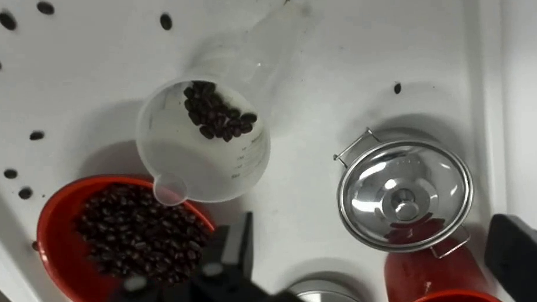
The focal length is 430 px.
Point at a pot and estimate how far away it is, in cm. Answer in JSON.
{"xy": [405, 191], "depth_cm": 31.8}
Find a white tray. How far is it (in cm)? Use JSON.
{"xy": [405, 30], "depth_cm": 30.4}
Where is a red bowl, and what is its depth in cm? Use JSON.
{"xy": [88, 287], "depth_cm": 39.1}
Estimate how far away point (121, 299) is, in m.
0.103
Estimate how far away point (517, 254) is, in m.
0.141
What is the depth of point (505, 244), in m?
0.147
